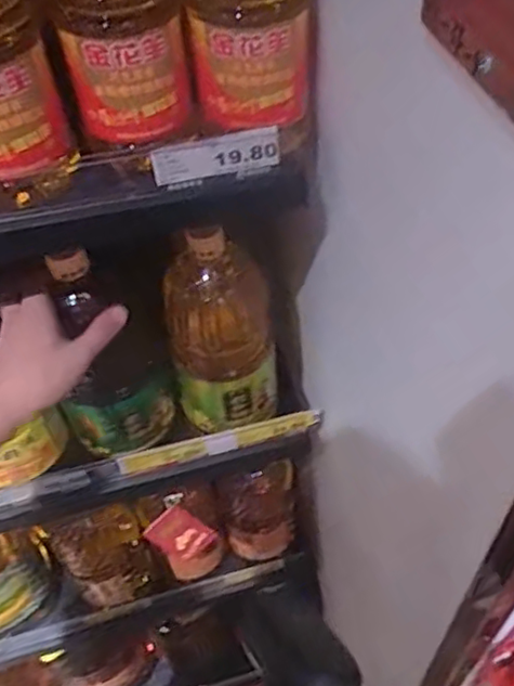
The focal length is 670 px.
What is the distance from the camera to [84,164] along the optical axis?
0.482 metres

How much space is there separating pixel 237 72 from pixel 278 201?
0.106m

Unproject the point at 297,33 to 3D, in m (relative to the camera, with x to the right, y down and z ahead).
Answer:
(0.027, -0.209, 0.444)

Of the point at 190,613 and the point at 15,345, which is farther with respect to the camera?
the point at 190,613

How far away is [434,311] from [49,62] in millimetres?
441

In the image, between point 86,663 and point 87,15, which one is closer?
point 87,15

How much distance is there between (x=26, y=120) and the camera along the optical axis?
43.4cm

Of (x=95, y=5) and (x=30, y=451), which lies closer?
(x=95, y=5)

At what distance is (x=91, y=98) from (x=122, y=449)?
38.5cm

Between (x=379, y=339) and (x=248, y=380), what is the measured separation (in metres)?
0.149

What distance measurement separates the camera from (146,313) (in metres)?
0.649

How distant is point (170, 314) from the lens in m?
0.641

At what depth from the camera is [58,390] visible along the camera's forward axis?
54.6 cm

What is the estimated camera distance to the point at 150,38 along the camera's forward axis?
16.74 inches

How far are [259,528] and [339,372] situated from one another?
34.3cm

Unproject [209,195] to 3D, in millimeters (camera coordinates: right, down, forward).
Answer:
(-34, -110, 502)

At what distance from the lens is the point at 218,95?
1.557ft

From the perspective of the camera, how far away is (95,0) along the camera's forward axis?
0.406 metres

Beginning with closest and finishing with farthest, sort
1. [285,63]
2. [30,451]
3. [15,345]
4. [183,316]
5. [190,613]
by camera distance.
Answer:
[285,63], [15,345], [183,316], [30,451], [190,613]

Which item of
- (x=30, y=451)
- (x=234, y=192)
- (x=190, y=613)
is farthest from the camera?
(x=190, y=613)

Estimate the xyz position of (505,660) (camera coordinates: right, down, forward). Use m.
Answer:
(0.176, 0.223, 0.471)

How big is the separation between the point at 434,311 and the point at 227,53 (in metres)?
0.367

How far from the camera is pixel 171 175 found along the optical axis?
47.6 cm
